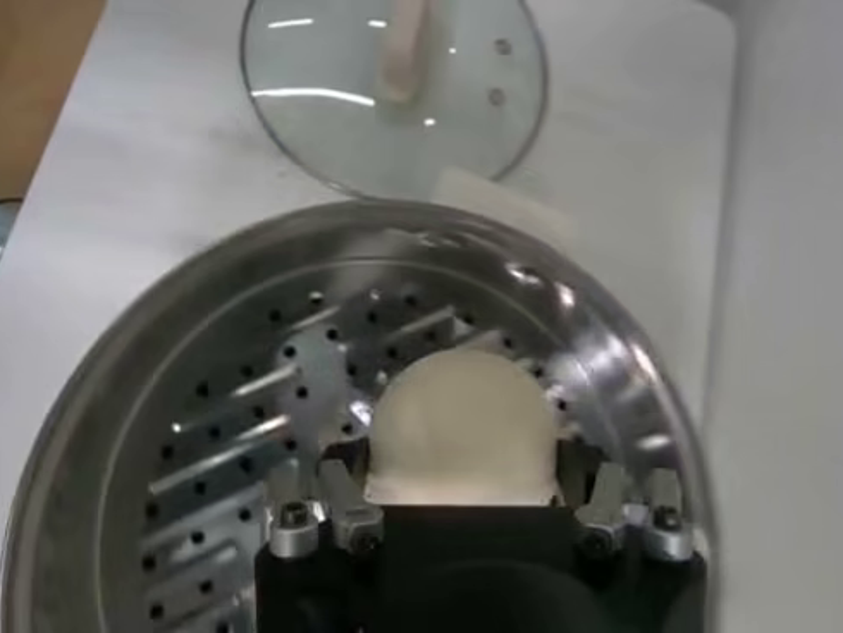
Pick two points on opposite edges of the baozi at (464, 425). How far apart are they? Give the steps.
Real span: about 7.5 cm
Opposite edges: (372, 425), (558, 425)
Span in the image = 558 - 372 = 186 px
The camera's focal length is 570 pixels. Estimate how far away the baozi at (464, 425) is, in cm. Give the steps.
Depth = focal length * real span / span in the image = 570 * 7.5 / 186 = 23.0 cm
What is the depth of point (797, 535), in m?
0.386
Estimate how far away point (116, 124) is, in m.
0.471
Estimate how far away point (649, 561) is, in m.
0.145
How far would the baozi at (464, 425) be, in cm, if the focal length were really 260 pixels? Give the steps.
Depth = focal length * real span / span in the image = 260 * 7.5 / 186 = 10.5 cm
